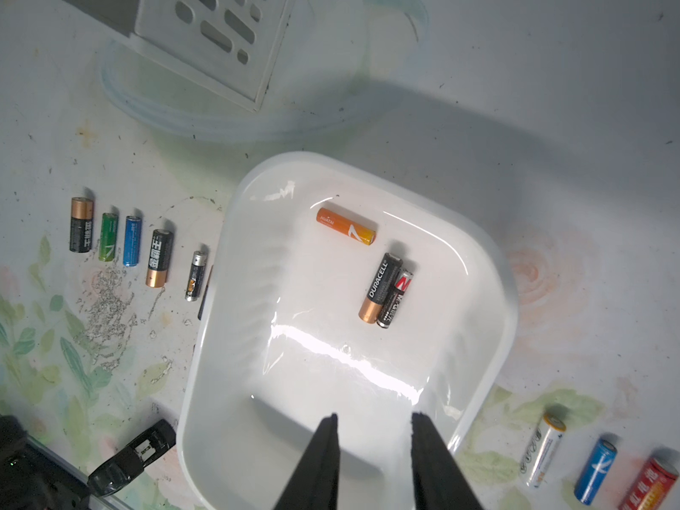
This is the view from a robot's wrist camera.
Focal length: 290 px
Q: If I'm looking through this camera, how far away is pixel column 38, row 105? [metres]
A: That's 0.31 metres.
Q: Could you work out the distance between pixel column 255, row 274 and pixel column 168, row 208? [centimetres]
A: My estimate is 13 centimetres.
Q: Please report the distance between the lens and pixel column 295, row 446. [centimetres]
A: About 8 centimetres.
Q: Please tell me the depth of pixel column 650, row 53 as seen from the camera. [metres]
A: Its depth is about 0.14 metres.
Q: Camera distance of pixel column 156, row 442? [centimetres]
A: Estimated at 30 centimetres.
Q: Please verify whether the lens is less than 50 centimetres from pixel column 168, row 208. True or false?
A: True.
